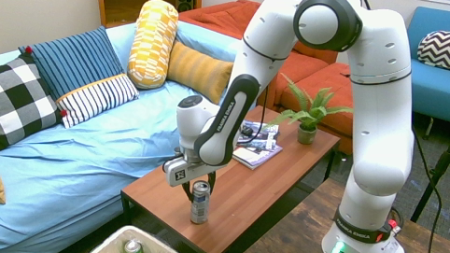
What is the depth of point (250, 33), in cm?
79.3
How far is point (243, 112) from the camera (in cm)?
83.7
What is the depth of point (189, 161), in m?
1.047
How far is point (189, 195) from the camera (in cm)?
114.1
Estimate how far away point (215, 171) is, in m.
1.137
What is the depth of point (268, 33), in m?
0.763
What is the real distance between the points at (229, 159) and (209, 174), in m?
0.236
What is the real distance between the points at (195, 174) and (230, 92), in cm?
34.3
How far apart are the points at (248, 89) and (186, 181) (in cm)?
39.2
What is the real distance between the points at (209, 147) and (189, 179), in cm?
23.0
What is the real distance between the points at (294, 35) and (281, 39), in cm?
3.1
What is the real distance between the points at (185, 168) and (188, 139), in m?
0.105
